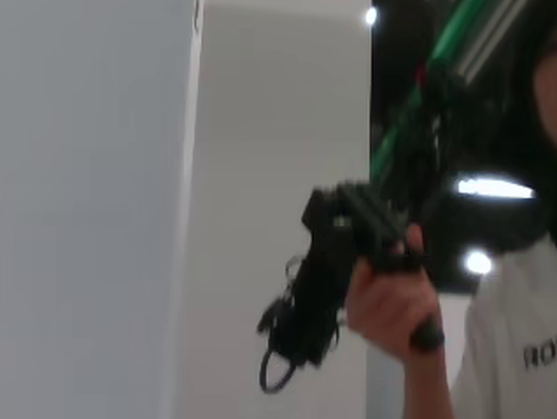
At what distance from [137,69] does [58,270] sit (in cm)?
17.3

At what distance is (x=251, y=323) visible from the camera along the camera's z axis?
1.91 meters

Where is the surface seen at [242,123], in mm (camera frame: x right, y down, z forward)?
(-69, -166, 2049)

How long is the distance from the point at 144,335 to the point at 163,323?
0.63 inches

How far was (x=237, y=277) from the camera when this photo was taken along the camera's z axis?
76.41 inches

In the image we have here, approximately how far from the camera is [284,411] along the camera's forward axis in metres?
1.87

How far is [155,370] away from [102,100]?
21.2 cm

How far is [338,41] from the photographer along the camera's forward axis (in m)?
2.14

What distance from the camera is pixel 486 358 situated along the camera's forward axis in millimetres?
1152

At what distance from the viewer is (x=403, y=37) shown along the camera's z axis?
612.3 centimetres

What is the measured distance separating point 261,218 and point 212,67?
0.32 metres

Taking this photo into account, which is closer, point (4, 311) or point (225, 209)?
point (4, 311)

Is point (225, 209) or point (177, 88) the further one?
point (225, 209)

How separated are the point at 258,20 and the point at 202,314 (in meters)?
0.62

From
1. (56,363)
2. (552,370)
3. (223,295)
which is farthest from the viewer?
(223,295)

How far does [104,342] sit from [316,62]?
4.670 ft

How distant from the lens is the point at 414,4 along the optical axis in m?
5.91

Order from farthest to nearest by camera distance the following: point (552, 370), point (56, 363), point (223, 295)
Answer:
point (223, 295)
point (552, 370)
point (56, 363)

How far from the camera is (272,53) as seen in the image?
2.11m

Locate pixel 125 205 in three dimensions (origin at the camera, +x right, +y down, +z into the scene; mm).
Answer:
(-114, -3, 798)

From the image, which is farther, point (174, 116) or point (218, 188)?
point (218, 188)

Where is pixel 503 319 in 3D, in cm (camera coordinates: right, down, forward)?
(23.9, 11.7, 114.5)

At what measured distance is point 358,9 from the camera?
2.17 meters
